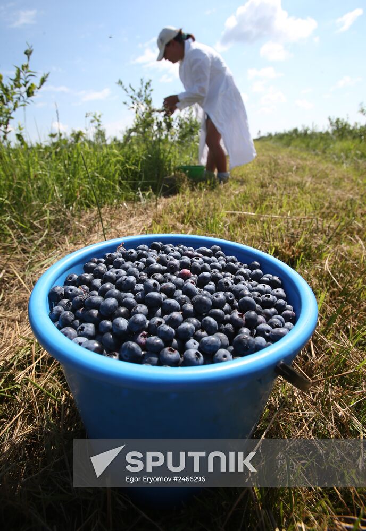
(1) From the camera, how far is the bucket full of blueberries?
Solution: From the lens, the bucket full of blueberries is about 33.0 cm away.
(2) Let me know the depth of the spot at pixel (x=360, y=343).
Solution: Looking through the camera, the spot at pixel (x=360, y=343) is about 49.0 cm away.
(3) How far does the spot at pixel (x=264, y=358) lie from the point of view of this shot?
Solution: Measured from the camera, the spot at pixel (x=264, y=358) is 29.5 cm away.
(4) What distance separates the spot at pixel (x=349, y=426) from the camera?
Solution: From the lens, the spot at pixel (x=349, y=426) is about 39.9 cm away.
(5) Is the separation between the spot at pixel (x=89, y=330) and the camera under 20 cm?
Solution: No
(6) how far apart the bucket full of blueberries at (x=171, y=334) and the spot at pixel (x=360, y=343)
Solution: The bucket full of blueberries at (x=171, y=334) and the spot at pixel (x=360, y=343) sit about 29.7 cm from each other.
